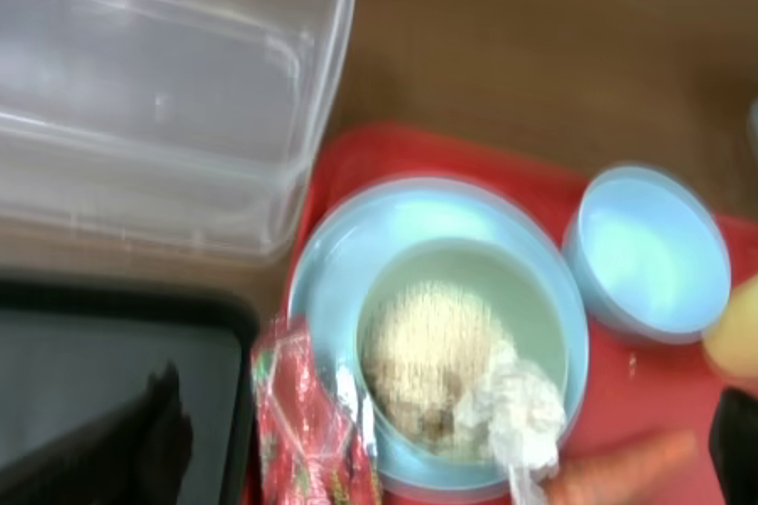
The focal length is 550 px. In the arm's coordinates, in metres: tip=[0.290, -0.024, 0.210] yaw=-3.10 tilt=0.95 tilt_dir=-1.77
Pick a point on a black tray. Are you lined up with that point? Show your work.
Black tray: at (37, 348)
Going straight down, the gripper lands at: (318, 460)
Offset right in the picture: about -0.137 m
Offset up in the picture: about 0.048 m
Picture right, in the arm's axes = (cos(yaw), sin(yaw)) = (cos(-3.10), sin(-3.10)) = (-0.999, -0.042)
Picture up, in the arm's axes = (-sin(yaw), cos(yaw)) = (0.042, -0.999)
Move = offset right * picture right + offset up * picture up = -0.137 * (-0.999, -0.042) + 0.048 * (0.042, -0.999) = (0.139, -0.042) m
Goal = tip + move = (0.290, -0.024) + (0.139, -0.042) = (0.429, -0.066) m
Length of the move = sqrt(0.139^2 + (-0.042)^2) = 0.145 m
Lined up (within 0.02 m)? 0.145 >= 0.02, so no
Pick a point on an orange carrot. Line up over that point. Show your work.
Orange carrot: at (601, 487)
Going straight down, the gripper lands at: (318, 460)
Offset right in the picture: about 0.152 m
Offset up in the picture: about -0.011 m
Picture right, in the arm's axes = (cos(yaw), sin(yaw)) = (cos(-3.10), sin(-3.10)) = (-0.999, -0.042)
Picture up, in the arm's axes = (-sin(yaw), cos(yaw)) = (0.042, -0.999)
Move = offset right * picture right + offset up * picture up = 0.152 * (-0.999, -0.042) + (-0.011) * (0.042, -0.999) = (-0.152, 0.005) m
Goal = tip + move = (0.290, -0.024) + (-0.152, 0.005) = (0.138, -0.019) m
Length of the move = sqrt((-0.152)^2 + 0.005^2) = 0.152 m
Lined up before moving (within 0.02 m)? 0.152 >= 0.02, so no
